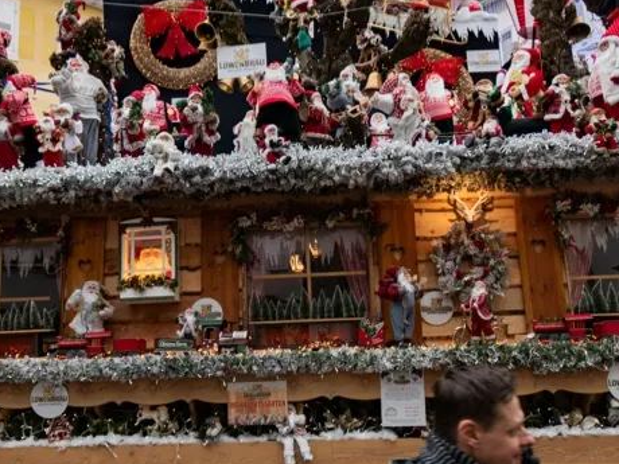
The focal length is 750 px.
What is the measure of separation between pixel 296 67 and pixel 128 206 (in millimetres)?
2815

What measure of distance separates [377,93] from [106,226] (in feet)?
11.6

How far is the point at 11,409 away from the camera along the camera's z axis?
24.4ft

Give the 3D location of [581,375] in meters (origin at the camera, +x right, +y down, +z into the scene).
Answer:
(2.50, 1.32, 7.21)

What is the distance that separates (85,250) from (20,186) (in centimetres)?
116

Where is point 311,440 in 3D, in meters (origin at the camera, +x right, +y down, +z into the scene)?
(0.00, 1.93, 7.06)

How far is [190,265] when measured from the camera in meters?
8.21

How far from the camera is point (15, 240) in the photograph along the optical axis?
27.2 feet

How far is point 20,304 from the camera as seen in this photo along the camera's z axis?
8200 millimetres

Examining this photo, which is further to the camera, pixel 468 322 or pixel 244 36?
pixel 244 36

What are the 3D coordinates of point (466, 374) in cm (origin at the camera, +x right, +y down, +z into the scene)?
(51, 46, 252)

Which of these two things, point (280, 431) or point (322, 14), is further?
point (322, 14)

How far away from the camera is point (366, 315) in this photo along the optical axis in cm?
812

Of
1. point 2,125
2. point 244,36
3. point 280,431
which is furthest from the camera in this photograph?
point 244,36

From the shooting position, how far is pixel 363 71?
9918mm

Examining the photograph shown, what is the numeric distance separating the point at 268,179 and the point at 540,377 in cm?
318

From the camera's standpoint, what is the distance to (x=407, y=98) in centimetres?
894

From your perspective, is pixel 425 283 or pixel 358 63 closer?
pixel 425 283

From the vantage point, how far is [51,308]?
8145 mm

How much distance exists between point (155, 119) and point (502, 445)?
311 inches

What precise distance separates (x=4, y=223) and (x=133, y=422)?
2.77 meters

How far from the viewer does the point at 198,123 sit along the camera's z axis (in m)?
9.43

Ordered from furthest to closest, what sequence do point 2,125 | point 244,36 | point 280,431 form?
point 244,36
point 2,125
point 280,431
